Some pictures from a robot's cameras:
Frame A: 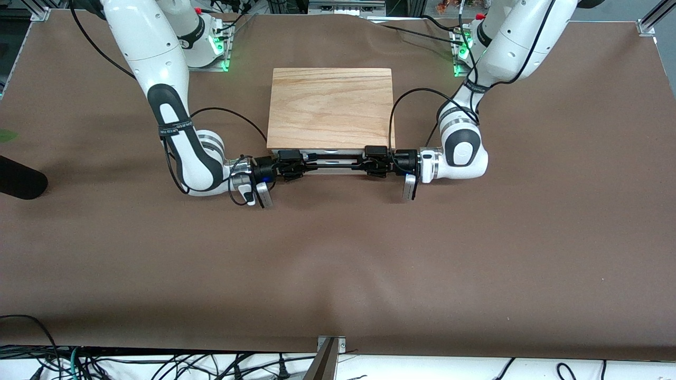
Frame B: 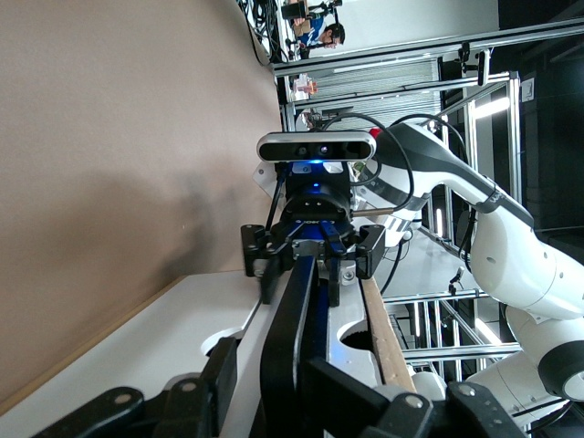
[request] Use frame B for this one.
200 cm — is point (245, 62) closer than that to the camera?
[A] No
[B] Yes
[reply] B
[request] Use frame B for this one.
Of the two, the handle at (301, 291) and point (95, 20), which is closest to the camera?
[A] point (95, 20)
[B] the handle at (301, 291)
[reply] B
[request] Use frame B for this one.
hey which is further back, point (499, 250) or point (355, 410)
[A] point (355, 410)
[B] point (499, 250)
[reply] B
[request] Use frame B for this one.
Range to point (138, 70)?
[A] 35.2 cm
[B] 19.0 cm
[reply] A
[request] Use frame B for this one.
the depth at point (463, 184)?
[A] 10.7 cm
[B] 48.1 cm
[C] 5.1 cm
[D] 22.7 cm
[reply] B
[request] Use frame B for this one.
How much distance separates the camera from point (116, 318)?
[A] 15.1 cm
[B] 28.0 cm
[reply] B
